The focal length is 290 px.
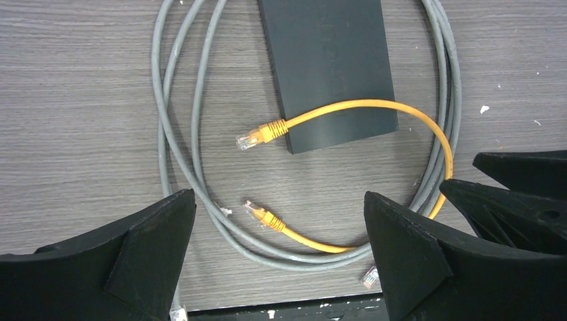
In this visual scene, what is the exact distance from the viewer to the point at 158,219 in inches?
4.18

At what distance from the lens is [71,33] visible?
0.24m

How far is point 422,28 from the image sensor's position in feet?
0.90

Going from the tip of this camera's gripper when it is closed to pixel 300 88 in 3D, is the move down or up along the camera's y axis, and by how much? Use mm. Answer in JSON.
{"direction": "up", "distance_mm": 80}

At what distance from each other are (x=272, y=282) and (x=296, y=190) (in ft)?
0.32

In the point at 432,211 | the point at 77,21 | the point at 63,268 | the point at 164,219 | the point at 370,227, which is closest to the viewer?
the point at 63,268

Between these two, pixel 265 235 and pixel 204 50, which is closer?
pixel 204 50

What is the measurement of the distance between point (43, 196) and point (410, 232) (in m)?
0.30

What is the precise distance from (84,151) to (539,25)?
17.72 inches

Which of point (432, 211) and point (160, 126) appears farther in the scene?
point (432, 211)

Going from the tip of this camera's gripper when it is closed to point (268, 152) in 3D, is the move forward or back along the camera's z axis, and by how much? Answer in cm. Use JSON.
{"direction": "forward", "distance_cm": 12.1}

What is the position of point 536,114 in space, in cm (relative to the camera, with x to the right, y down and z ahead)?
(26.6, -5.0, 30.0)

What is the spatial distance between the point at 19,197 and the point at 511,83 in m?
0.48

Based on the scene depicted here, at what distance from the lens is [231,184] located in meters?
0.27

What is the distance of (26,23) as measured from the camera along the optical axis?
231 millimetres

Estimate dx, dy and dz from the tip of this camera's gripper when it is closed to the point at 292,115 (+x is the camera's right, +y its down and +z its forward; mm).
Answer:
(10, -57, 95)

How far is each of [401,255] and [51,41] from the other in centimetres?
29.9

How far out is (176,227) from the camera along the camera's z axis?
0.12 metres

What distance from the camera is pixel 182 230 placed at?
130 mm

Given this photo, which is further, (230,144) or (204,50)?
(230,144)

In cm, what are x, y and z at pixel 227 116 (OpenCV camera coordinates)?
(-5.1, -4.2, 26.1)

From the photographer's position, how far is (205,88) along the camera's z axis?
0.26 metres

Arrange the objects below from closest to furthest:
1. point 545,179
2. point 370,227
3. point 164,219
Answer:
1. point 164,219
2. point 370,227
3. point 545,179

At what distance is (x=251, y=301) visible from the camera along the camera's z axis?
0.29 m

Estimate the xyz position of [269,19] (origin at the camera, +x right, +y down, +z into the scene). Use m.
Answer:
(-0.011, -0.115, 0.232)

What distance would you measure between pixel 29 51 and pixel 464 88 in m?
0.39

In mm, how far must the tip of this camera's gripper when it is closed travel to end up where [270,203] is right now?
130
